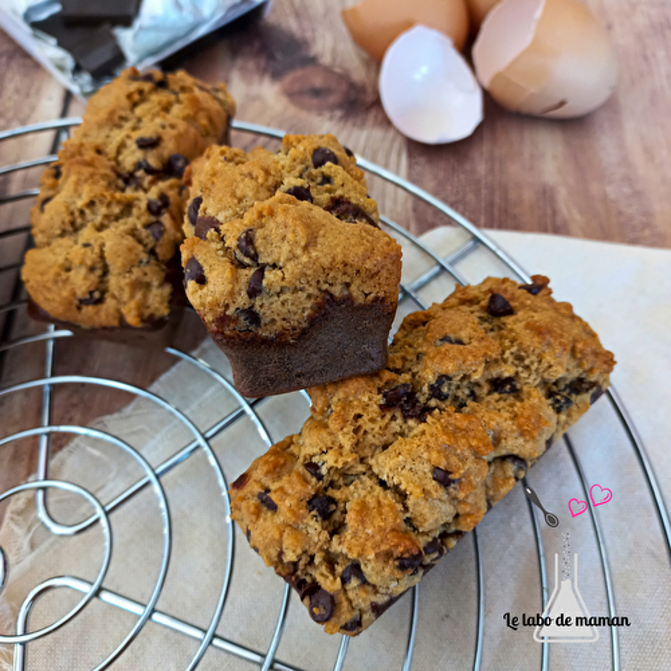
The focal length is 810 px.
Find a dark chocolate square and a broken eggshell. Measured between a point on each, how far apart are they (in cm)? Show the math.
Dark chocolate square: at (62, 31), depth: about 29.3 cm
Broken eggshell: at (430, 87), depth: about 29.3 cm
Gap in the image plane: about 13.5 cm
Depth gap = 29.3 - 29.3 = 0.0 cm
Total distance = sqrt(gap in the image plane^2 + depth gap^2) = sqrt(13.5^2 + 0.0^2) = 13.5 cm
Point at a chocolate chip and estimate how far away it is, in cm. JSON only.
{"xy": [348, 211], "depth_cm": 19.7}
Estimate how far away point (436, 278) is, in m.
0.268
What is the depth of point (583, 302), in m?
0.263
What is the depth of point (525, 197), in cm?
29.4
